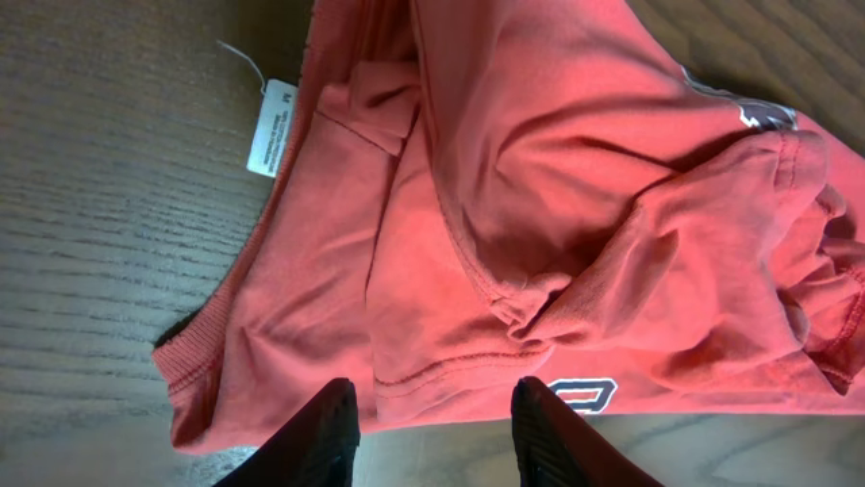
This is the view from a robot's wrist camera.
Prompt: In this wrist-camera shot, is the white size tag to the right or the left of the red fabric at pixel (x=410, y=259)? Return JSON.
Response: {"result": "left"}

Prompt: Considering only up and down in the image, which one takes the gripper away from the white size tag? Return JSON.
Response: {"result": "down"}

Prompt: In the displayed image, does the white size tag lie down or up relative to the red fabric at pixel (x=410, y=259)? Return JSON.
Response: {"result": "up"}

